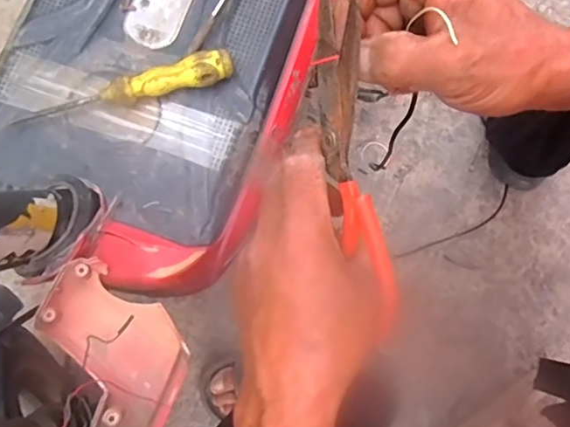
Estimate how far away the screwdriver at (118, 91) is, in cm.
45.9
